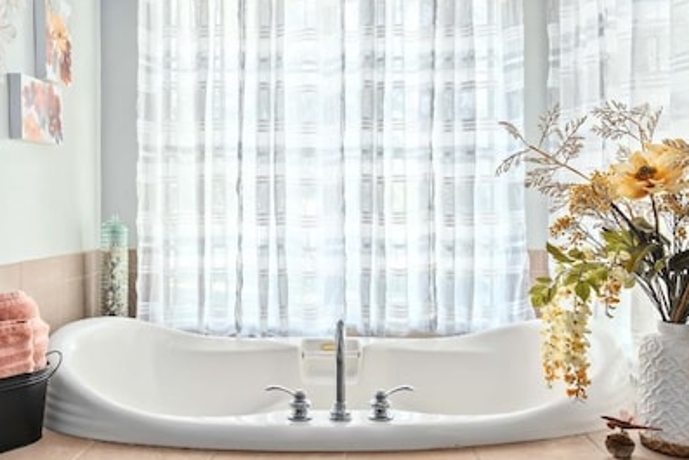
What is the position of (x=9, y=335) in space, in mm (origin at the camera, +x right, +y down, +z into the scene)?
(-813, 256, 1690)

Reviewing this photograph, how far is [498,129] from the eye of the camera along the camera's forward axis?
9.18 ft

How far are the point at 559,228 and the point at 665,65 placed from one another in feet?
2.36

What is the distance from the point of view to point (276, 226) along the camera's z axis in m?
2.80

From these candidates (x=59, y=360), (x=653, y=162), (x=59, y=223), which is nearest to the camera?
(x=653, y=162)

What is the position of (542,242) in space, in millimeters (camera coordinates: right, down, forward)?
(830, 50, 2970)

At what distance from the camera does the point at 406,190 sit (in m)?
2.81

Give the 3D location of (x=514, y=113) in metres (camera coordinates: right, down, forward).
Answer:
(0.68, -0.47, 2.82)

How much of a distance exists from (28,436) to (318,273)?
1.32m

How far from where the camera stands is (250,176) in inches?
110

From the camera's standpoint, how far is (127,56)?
9.58ft

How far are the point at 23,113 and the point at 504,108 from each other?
178 centimetres

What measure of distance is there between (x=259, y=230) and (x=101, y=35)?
3.51 feet

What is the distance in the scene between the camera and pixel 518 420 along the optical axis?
1770 mm

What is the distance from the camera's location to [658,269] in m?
1.66

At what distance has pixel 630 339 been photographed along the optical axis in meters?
2.28

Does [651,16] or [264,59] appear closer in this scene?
[651,16]

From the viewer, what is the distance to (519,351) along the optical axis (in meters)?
2.52

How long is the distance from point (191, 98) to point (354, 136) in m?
0.67

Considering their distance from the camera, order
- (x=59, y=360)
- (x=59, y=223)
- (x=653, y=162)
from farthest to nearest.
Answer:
1. (x=59, y=223)
2. (x=59, y=360)
3. (x=653, y=162)

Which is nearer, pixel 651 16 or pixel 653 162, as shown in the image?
pixel 653 162

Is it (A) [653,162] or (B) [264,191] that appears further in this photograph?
(B) [264,191]

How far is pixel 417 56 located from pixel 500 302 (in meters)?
1.04
